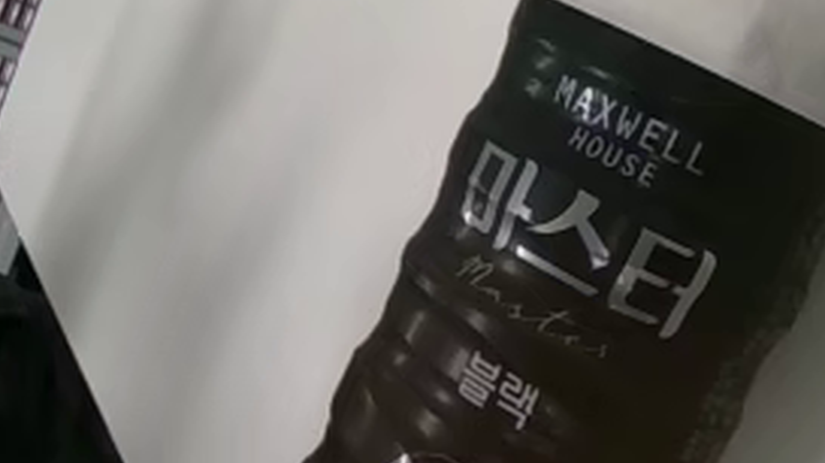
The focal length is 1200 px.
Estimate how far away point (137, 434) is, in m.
0.482
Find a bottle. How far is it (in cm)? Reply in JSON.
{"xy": [663, 152], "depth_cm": 18.4}
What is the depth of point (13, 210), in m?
0.755
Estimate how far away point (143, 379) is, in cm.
49.2
